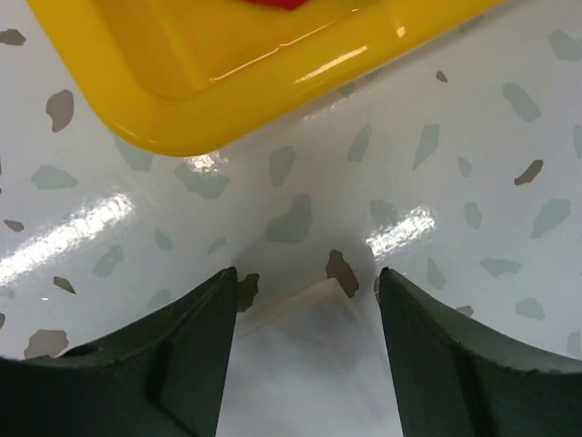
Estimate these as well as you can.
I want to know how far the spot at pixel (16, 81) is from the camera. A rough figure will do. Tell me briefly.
The spot at pixel (16, 81) has a depth from the camera of 14cm.
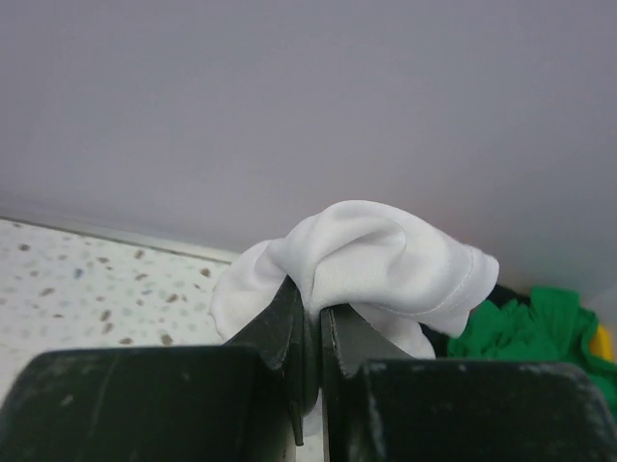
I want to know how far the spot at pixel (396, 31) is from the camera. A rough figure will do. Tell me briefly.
The spot at pixel (396, 31) has a depth from the camera of 34cm.
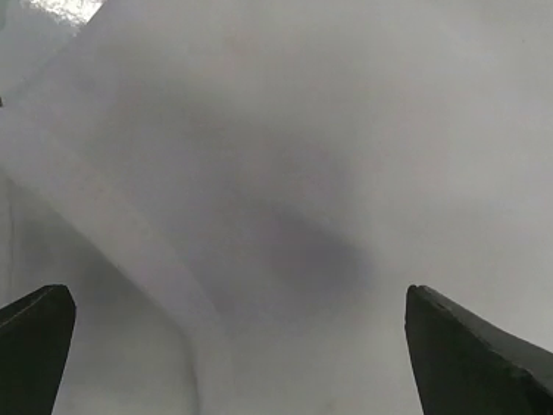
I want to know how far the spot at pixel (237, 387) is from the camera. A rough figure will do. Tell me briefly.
The spot at pixel (237, 387) has a depth from the camera of 17cm.
